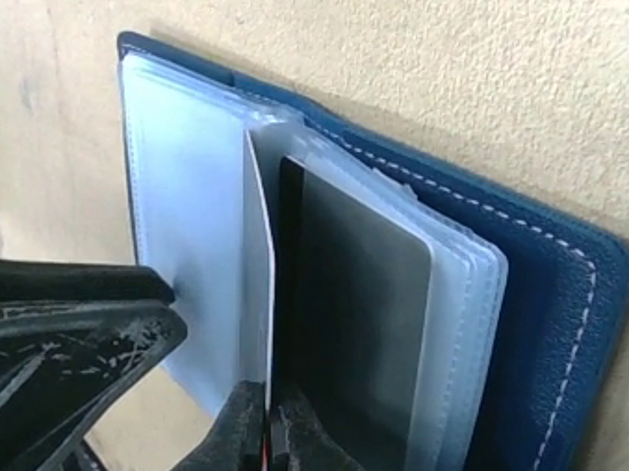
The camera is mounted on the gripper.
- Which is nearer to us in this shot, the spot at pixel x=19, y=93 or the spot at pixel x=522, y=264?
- the spot at pixel x=522, y=264
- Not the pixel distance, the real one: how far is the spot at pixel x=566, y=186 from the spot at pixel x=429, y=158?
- 2.7 cm
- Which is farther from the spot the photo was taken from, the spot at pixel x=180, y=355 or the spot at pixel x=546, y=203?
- the spot at pixel x=180, y=355
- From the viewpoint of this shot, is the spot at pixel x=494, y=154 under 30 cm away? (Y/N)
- Y
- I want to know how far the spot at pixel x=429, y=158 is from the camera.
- 12.8 cm
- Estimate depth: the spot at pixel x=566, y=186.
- 10.8 cm
